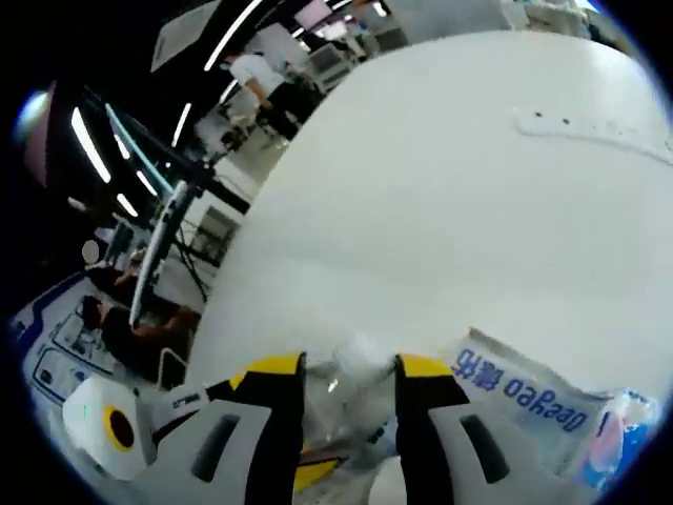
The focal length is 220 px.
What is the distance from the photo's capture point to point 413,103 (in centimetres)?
25.4

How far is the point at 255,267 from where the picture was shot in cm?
28.9

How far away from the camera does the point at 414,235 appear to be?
0.543 ft

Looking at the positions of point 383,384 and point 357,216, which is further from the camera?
point 357,216

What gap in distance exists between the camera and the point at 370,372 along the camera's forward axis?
102mm

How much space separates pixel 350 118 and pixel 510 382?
413 millimetres

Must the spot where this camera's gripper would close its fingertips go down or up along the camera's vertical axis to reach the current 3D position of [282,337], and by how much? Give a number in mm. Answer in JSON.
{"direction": "down", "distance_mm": 23}

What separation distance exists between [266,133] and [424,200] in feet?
15.301

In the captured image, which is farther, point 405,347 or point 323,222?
point 323,222

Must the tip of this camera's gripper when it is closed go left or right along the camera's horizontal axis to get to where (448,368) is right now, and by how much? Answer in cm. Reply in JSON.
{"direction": "right", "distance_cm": 3.7}

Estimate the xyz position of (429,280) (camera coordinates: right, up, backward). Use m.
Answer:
(0.055, -0.016, -0.143)

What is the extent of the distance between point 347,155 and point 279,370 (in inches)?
10.78

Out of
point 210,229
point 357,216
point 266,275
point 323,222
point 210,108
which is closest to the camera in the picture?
point 357,216

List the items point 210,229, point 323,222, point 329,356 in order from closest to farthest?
point 329,356, point 323,222, point 210,229

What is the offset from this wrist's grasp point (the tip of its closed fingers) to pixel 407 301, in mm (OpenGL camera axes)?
(30, 25, -18)

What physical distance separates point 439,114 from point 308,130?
0.318 m

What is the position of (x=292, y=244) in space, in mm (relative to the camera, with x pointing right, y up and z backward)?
(-64, 14, -256)

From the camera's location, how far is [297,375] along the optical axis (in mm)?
81

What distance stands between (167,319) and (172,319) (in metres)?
0.069

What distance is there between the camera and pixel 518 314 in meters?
0.097

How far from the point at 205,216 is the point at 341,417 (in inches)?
73.89

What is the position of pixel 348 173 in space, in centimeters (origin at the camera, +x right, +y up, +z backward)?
(0.2, 10.1, -25.7)

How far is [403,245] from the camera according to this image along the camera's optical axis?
0.167 meters

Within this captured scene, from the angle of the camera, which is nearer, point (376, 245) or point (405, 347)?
point (405, 347)

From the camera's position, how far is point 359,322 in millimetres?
160

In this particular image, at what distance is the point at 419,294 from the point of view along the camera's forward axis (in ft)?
0.469

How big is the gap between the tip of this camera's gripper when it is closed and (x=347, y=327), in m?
0.038
